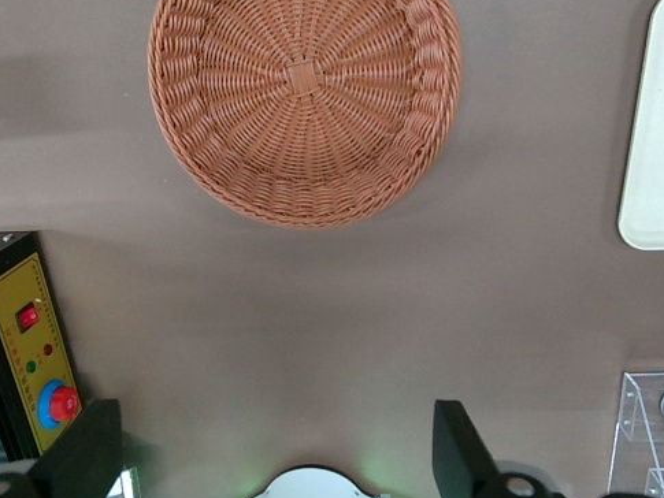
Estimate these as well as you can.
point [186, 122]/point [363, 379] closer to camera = point [186, 122]
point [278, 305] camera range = 64.4 centimeters
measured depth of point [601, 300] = 61.5 centimeters
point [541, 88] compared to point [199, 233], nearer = point [541, 88]
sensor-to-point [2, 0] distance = 52.9 centimeters
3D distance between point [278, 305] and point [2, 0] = 43.9 centimeters
